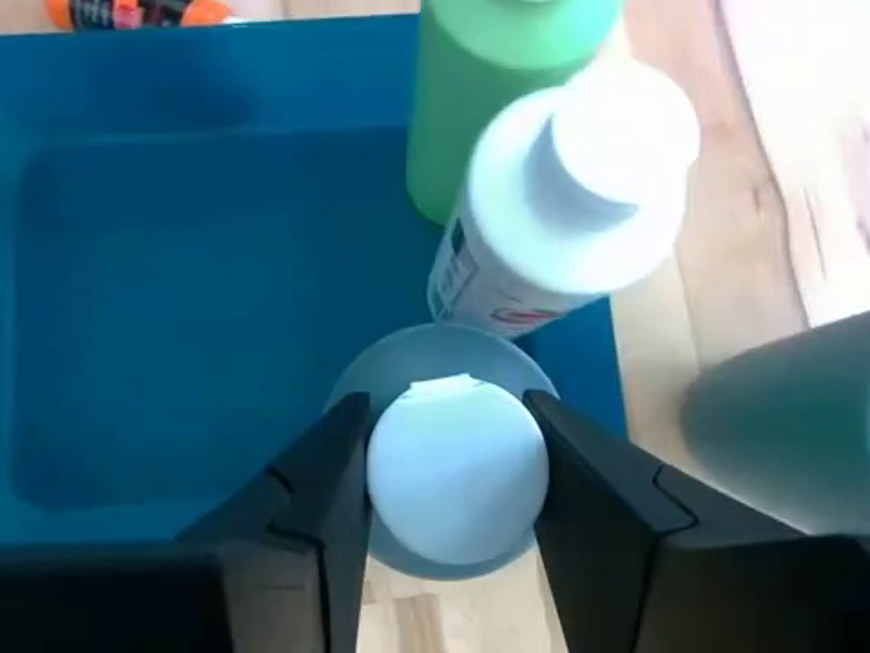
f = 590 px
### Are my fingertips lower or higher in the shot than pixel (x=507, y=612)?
Higher.

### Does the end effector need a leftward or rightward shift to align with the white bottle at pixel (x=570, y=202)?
Right.

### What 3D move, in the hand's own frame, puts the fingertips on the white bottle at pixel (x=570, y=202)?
0.9 inches right; 1.5 inches up; 0.8 inches forward.

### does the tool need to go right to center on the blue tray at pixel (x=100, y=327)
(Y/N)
N.

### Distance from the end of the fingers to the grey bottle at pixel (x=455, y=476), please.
0.9 inches.

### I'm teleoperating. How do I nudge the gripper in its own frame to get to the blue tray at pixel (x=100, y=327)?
5.8 inches left; 1.5 inches down; 5.9 inches forward.

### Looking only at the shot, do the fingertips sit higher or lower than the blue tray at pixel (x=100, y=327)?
Lower.

